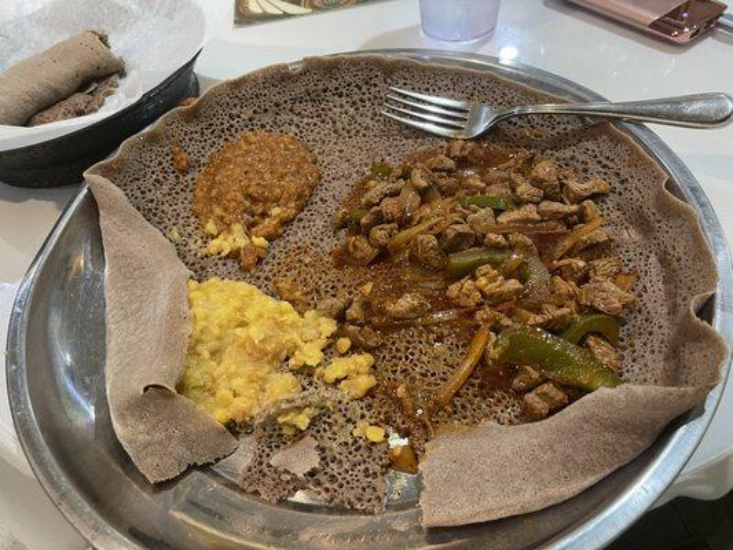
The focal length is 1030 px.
Query: Determine whether the green bell pepper strip located at (553, 358) is narrower than 4 centimetres. (Y/N)
Result: Y
Query: Which is greater in size, the fork tines or the meat chunk located at (605, 297)?
Result: The fork tines
Query: Give me the width of the injera located at (308, 244), please. Measure in centimeters.
Result: 28.9 centimetres
Query: Guess the length of the green bell pepper strip located at (553, 358). Measure in centimeters.
Result: 6.1 centimetres
Query: Work out which of the fork tines and the green bell pepper strip located at (553, 358) is closer to the camera.
Result: The green bell pepper strip
